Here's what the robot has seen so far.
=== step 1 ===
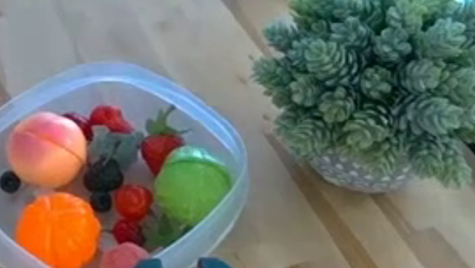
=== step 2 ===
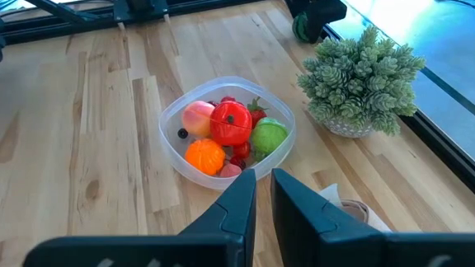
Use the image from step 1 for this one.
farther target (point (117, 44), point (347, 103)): Point (117, 44)
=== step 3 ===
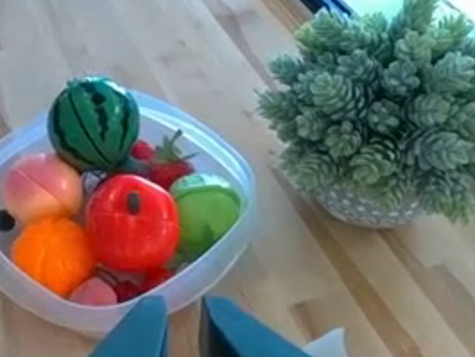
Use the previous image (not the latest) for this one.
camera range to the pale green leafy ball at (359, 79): 34.2 centimeters
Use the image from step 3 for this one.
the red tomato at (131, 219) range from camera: 36.1 centimeters
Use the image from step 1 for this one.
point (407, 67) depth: 36.6 centimeters
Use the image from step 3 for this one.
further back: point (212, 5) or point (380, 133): Point (212, 5)
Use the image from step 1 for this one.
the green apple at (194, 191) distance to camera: 37.4 centimeters
